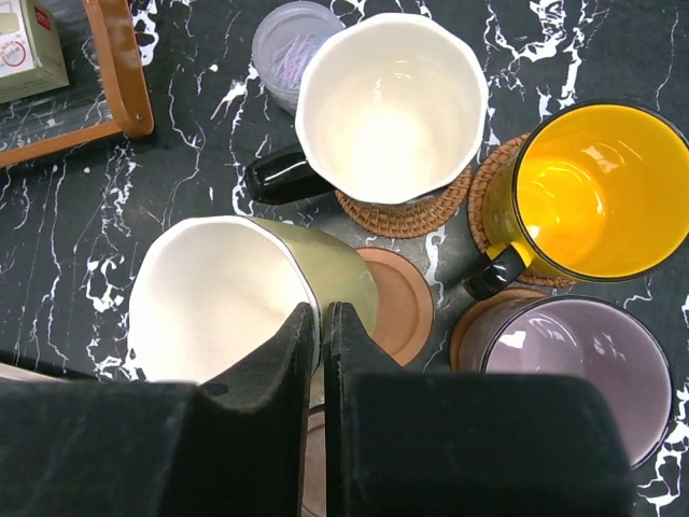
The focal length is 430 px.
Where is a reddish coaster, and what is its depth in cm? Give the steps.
Location: (403, 306)
Edge pixels: (391, 251), (409, 361)
Apparent span = √((409 - 391)² + (361 - 251)²) = 111 px
Real span ≈ 7.6 cm
Distance from the camera = focal length · real span / apparent span = 430 · 7.6 / 111 = 29.4 cm
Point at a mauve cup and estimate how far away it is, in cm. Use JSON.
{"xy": [576, 362], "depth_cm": 28.1}
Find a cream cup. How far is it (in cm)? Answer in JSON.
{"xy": [390, 108], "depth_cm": 19.5}
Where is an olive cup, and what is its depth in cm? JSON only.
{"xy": [221, 297], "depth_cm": 17.5}
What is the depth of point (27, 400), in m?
0.03
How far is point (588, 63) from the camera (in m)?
0.29
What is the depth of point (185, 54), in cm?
32.0
